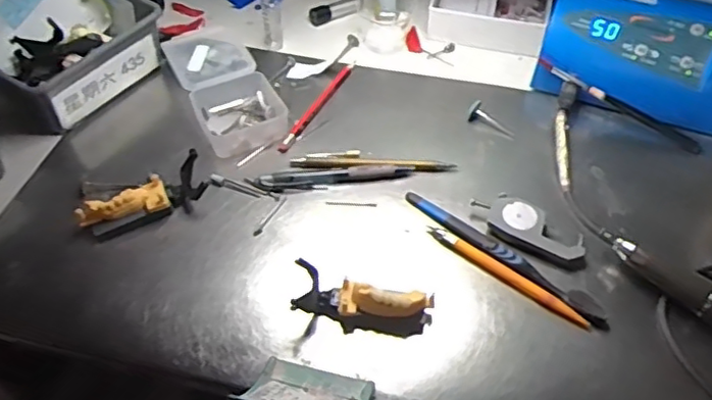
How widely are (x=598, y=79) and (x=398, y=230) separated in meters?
0.259

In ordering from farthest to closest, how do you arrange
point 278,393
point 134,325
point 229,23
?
point 229,23, point 134,325, point 278,393

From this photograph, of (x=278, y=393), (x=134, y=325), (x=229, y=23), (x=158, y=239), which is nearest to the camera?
(x=278, y=393)

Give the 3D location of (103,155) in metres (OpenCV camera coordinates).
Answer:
(-0.237, -0.042, 0.602)

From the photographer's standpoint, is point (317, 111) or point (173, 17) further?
point (173, 17)

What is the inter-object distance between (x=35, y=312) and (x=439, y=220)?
32.0 centimetres

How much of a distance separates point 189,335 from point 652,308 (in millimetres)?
344

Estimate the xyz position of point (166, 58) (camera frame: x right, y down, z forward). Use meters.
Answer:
(-0.189, -0.141, 0.638)

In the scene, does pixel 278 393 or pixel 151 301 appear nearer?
pixel 278 393

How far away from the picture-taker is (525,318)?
47.3 centimetres

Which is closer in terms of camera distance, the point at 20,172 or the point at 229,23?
the point at 20,172

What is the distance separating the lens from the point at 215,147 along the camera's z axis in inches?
22.36

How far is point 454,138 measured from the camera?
59.7 cm

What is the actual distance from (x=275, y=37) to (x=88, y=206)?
28.7 cm

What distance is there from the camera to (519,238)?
515 millimetres

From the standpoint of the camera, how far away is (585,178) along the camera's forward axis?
1.861 feet

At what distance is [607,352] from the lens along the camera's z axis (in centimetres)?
45.7

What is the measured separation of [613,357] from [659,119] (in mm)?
266

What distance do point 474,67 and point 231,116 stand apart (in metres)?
0.263

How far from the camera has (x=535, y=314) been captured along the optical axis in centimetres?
47.5

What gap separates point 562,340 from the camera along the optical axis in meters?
0.462

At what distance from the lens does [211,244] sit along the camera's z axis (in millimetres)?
514

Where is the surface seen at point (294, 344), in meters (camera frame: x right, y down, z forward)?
(-0.045, 0.105, 0.464)
